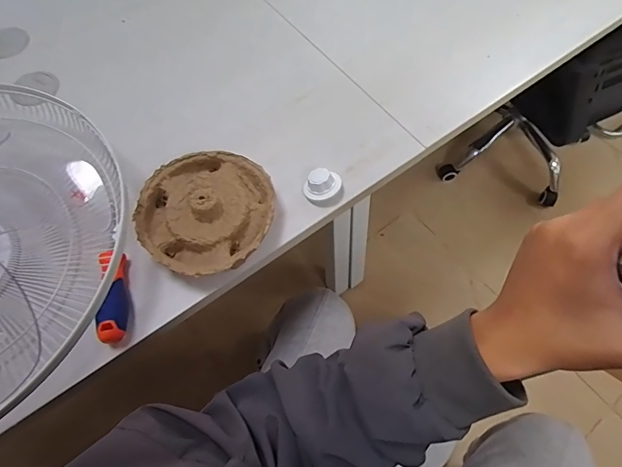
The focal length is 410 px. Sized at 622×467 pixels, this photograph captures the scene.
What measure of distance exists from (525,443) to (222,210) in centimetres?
56.7

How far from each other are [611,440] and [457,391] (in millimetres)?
1159

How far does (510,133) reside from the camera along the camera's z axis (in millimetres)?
1426

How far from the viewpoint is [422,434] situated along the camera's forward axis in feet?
0.945

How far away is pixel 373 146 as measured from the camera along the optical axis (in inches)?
23.04

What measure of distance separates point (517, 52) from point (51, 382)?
31.94 inches

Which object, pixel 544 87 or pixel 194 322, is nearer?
pixel 194 322

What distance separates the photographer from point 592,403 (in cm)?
113.4

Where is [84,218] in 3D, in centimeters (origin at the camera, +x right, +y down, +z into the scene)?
(-27.4, -1.8, 49.1)

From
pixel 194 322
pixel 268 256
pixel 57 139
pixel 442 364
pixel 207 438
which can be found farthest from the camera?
pixel 194 322

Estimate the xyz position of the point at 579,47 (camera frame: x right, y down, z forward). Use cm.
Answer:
(44.5, -30.9, 67.6)

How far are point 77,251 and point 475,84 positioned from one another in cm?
62.4

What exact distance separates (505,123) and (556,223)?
133.5 cm

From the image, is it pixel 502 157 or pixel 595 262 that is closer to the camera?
pixel 595 262

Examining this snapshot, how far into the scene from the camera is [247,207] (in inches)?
19.37

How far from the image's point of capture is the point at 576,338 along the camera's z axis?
24.6cm

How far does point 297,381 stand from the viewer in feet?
1.200

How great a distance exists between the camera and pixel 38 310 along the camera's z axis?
1.490 ft

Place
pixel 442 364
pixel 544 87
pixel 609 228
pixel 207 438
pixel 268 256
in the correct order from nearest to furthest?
pixel 609 228
pixel 442 364
pixel 207 438
pixel 268 256
pixel 544 87

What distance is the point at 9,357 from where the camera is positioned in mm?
441

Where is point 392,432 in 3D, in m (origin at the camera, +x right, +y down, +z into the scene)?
(0.059, 0.143, 0.293)

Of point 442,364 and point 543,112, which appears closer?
point 442,364

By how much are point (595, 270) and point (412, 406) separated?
0.146 meters
